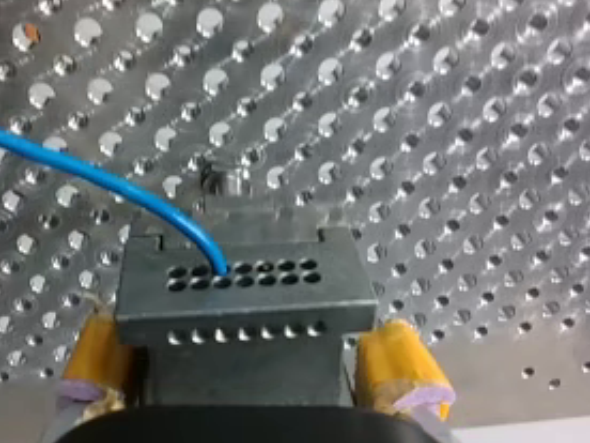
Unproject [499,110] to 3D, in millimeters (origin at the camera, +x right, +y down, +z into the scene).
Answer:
(74, -40, 243)

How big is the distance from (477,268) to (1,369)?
0.702ft

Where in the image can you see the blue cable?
(3, 142)

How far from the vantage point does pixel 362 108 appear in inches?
9.26

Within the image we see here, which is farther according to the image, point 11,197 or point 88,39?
point 11,197

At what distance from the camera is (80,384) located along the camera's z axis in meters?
0.115

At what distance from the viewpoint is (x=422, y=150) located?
248 millimetres

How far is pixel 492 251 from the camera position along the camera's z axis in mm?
277

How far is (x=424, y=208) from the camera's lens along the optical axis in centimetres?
26.2

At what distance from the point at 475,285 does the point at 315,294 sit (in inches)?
7.33

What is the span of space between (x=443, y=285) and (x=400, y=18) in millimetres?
118

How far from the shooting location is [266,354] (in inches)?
4.70

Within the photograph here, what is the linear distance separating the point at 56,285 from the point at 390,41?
0.160 meters

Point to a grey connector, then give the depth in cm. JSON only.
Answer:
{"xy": [246, 289], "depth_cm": 11.6}

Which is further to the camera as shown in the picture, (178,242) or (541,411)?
(541,411)

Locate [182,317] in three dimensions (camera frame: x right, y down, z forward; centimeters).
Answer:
(-2.0, 1.7, 11.3)

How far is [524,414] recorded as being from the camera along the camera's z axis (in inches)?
13.25

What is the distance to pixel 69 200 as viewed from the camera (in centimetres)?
23.9

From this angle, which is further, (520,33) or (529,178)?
(529,178)
